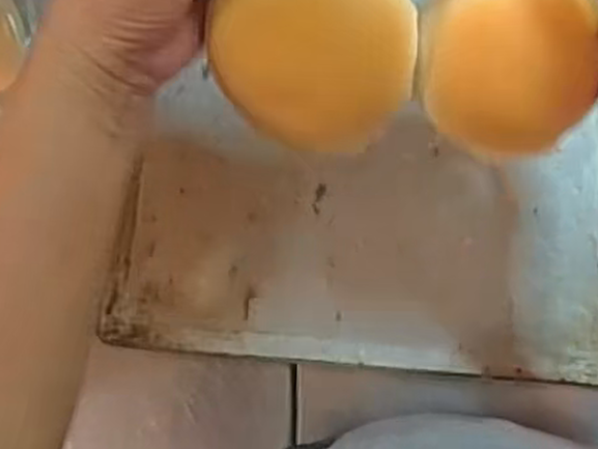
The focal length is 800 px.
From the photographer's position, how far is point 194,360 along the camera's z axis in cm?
48.8

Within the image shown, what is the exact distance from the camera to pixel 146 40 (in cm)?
31.3

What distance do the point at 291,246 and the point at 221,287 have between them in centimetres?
4.9

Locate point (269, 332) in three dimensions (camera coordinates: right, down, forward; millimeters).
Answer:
(-15, 63, 483)

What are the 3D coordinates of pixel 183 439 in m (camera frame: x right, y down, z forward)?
(-0.064, 0.123, 0.483)

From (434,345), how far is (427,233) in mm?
65

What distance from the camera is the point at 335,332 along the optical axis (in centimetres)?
47.6

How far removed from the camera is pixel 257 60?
12.67 inches

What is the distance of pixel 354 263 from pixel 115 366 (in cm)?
15.2

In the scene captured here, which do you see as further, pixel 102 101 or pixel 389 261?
pixel 389 261

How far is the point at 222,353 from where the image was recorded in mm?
485

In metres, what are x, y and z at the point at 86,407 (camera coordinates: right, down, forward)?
(-0.120, 0.104, 0.486)

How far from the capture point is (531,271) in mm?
461

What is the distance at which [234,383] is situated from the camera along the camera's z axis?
48.4cm

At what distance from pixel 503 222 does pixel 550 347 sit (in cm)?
7.8

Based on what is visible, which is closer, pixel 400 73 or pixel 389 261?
pixel 400 73

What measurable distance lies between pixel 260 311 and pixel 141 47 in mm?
213

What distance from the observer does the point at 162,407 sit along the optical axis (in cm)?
48.5

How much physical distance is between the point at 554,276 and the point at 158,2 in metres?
0.280

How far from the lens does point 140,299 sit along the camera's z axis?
1.618 ft

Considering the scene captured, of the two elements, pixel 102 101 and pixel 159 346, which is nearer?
pixel 102 101
